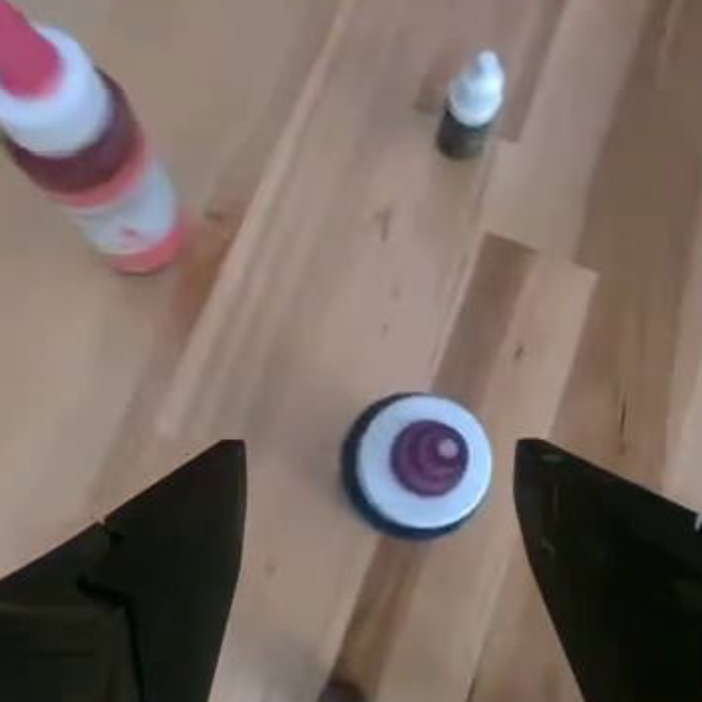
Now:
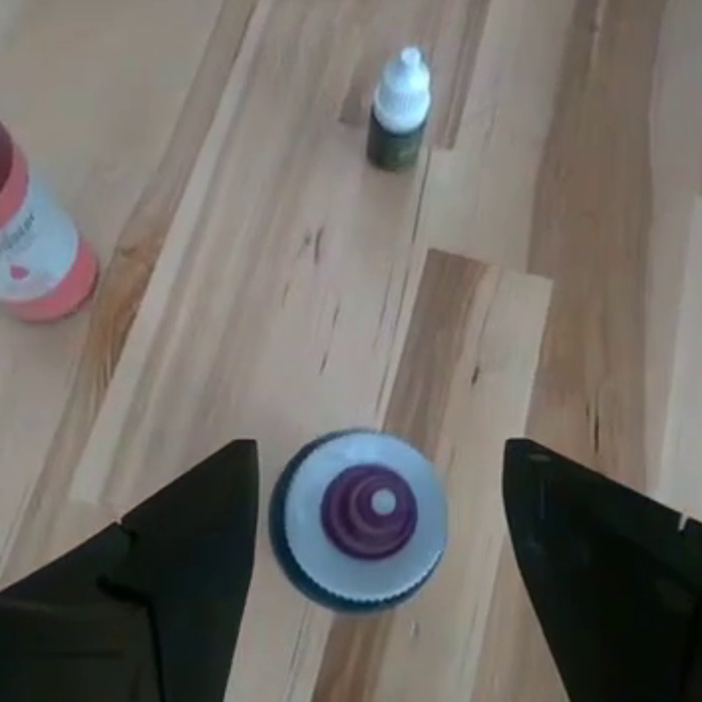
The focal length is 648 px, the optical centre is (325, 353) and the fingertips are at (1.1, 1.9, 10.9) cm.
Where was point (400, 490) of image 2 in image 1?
[459, 441]
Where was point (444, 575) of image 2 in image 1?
[479, 523]
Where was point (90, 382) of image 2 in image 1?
[177, 331]
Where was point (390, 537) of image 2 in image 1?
[447, 478]
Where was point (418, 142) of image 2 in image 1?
[486, 135]
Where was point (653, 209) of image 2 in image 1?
[700, 213]
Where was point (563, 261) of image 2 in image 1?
[609, 256]
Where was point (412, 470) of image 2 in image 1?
[466, 427]
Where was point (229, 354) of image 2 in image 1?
[300, 317]
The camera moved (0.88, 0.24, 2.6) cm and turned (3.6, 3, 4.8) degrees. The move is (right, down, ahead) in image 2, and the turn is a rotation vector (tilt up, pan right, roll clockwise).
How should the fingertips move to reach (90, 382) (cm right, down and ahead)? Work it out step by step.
Same point in image 1: (177, 331)
Lens distortion: small
Corrected for the turn = (177, 331) rotated by (-3.6, -3, -4.8) degrees = (141, 386)
Parallax in x = 141 − 90 = 51 px
Pixels from centre = 141 − 325 = -184 px
Depth = (focal length × move right − pixels from centre × move ahead) ÷ parallax = (648 × 0.88 − (-184) × 2.6) ÷ 51 = (570.24 − (-478.4)) ÷ 51 = 1048.64 ÷ 51 = 20.6 cm
Right of the camera = (x − centre x) × depth ÷ focal length = (90 − 325) × 20.6 ÷ 648 = -7.5 cm
Down from the camera = (y − centre y) × depth ÷ focal length = (382 − 353) × 20.6 ÷ 648 = 0.9 cm
Offset = (right, down, depth) − fingertips = (-7.5, 0.9, 20.6) − (1.1, 1.9, 10.9) = (-8.6, -1.0, 9.7) cm
Would closing now pinch that exact spot? no
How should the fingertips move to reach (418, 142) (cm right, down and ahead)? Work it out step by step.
Same point in image 1: (486, 135)
Lens distortion: small
Corrected for the turn = (486, 135) rotated by (-3.6, -3, -4.8) degrees = (431, 171)
Parallax in y = 171 − 142 = 29 px
Pixels from centre = 171 − 353 = -182 px
Depth = (focal length × move down − pixels from centre × move ahead) ÷ parallax = (648 × 0.24 − (-182) × 2.6) ÷ 29 = (155.52 − (-473.2)) ÷ 29 = 628.72 ÷ 29 = 21.7 cm
Right of the camera = (x − centre x) × depth ÷ focal length = (418 − 325) × 21.7 ÷ 648 = 3.1 cm
Down from the camera = (y − centre y) × depth ÷ focal length = (142 − 353) × 21.7 ÷ 648 = -7.1 cm
Offset = (right, down, depth) − fingertips = (3.1, -7.1, 21.7) − (1.1, 1.9, 10.9) = (2.0, -9.0, 10.8) cm
Would closing now pinch that exact spot? no
